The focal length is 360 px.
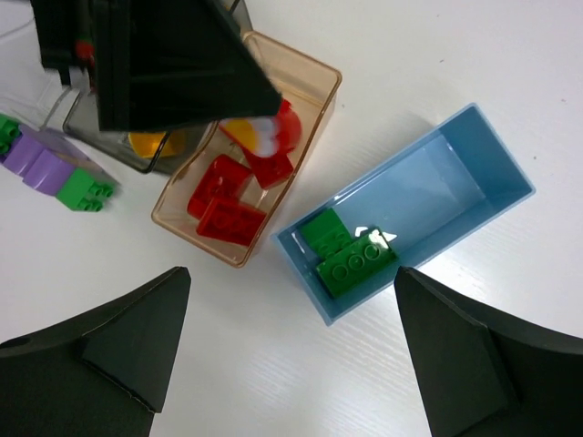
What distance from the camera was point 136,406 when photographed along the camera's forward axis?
9.8 centimetres

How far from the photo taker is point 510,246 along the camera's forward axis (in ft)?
1.004

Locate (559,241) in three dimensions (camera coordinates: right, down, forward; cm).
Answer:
(22.3, 1.6, 30.3)

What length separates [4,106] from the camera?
0.346 metres

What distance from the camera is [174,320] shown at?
12.9cm

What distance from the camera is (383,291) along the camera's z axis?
314 millimetres

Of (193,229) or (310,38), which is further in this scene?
(310,38)

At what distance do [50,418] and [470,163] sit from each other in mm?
307

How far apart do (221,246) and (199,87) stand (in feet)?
0.486

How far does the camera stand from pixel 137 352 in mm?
99

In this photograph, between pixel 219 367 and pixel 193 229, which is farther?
pixel 219 367

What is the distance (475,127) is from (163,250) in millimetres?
279

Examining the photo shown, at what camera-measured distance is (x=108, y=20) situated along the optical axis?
0.111 metres

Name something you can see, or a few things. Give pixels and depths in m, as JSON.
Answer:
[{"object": "blue bin", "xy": [474, 164], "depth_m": 0.289}, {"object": "tan bin", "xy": [310, 86], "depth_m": 0.303}]

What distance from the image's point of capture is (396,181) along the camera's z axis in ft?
1.024

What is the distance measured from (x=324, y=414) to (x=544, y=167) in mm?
288

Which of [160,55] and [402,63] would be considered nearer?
[160,55]

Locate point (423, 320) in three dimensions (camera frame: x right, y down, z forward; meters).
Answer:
(0.041, 0.032, 0.117)
